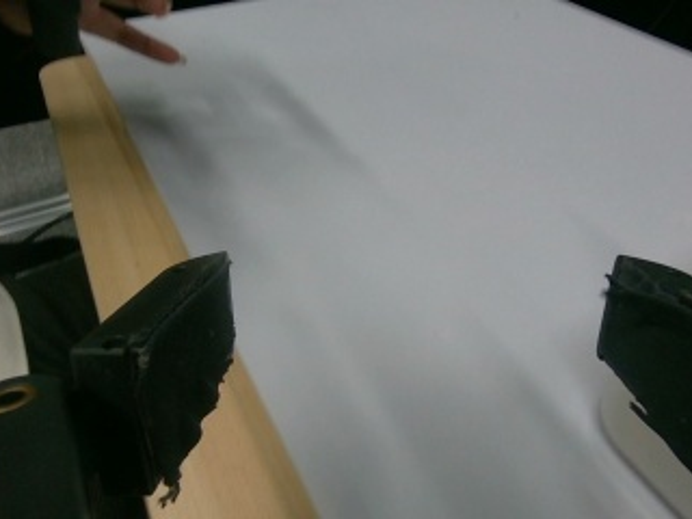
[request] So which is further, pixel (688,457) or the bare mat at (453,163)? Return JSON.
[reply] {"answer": "bare mat at (453,163)"}
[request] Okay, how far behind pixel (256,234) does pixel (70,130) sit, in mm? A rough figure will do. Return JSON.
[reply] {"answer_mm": 114}
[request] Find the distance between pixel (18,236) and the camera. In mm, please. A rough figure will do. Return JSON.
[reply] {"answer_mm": 1184}
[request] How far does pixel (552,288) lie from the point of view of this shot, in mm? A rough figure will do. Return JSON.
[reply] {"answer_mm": 246}
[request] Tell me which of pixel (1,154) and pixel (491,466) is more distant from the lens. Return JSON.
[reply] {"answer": "pixel (1,154)"}
